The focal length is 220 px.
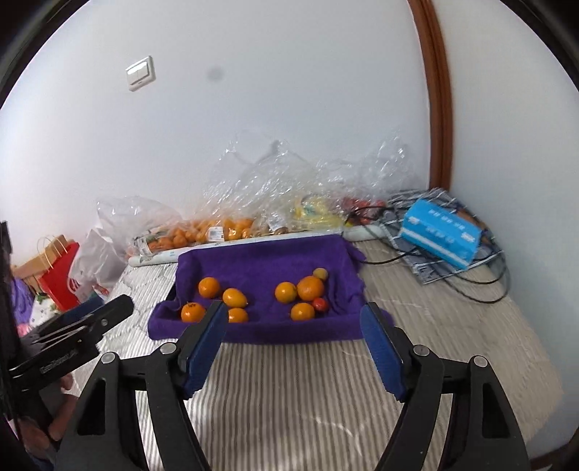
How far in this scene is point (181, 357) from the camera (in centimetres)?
6.8

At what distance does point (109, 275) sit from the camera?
1.792ft

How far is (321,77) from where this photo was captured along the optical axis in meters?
0.45

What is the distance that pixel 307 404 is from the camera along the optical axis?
0.693ft

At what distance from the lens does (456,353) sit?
8.35 inches

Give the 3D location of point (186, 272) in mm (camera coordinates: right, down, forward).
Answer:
(-211, 74, 418)

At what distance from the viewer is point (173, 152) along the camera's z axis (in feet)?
1.72

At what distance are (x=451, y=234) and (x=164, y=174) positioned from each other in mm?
704

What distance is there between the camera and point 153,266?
0.52m

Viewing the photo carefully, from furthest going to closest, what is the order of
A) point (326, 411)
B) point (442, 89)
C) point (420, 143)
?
point (420, 143), point (442, 89), point (326, 411)

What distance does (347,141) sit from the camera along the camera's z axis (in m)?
0.54

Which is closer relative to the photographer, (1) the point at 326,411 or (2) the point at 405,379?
(2) the point at 405,379

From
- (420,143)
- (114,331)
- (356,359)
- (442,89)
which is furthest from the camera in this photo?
(420,143)

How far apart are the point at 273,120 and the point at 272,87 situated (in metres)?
0.09

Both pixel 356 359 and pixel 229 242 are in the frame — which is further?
pixel 229 242

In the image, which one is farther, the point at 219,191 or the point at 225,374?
the point at 219,191

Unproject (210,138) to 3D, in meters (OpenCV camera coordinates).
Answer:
(-0.206, -0.252, 0.517)

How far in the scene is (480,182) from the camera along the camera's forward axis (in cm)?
39.4

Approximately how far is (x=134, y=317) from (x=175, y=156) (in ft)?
1.38

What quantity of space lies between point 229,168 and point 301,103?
242mm

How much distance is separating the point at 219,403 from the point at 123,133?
70.3 centimetres

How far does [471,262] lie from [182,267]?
1.942 feet

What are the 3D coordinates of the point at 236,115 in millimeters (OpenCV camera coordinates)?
(-134, -300, 493)
